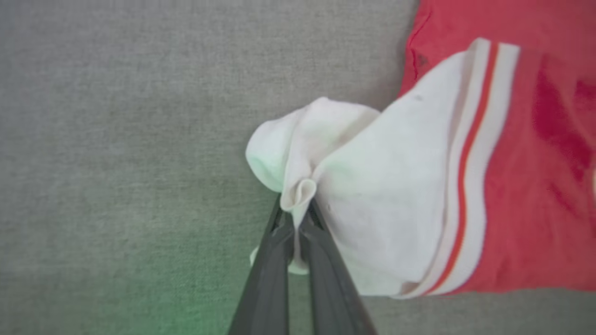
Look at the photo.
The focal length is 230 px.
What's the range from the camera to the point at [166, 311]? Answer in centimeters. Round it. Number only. 9
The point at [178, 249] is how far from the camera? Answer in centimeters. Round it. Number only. 9
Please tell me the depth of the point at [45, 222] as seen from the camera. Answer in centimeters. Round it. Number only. 9
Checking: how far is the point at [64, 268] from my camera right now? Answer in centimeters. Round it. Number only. 9
